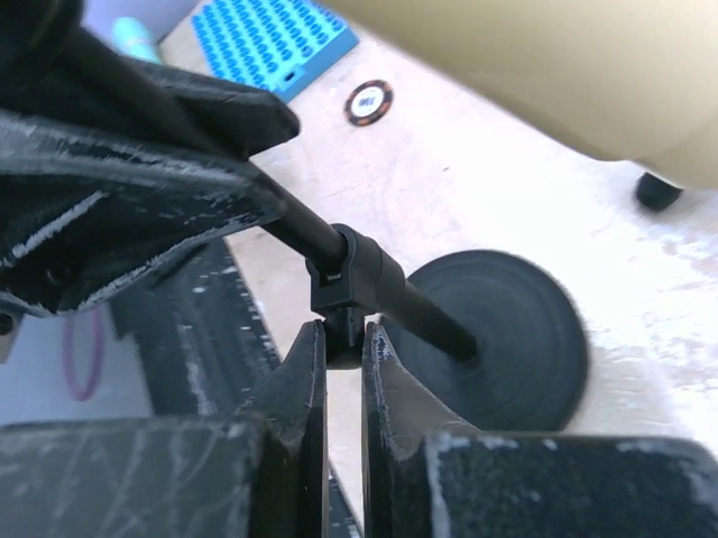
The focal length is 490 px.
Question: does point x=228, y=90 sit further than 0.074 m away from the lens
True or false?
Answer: true

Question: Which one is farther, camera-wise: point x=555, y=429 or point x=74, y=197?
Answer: point x=555, y=429

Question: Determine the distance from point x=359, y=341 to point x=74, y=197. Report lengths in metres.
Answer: 0.079 m

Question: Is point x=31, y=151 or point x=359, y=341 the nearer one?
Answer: point x=31, y=151

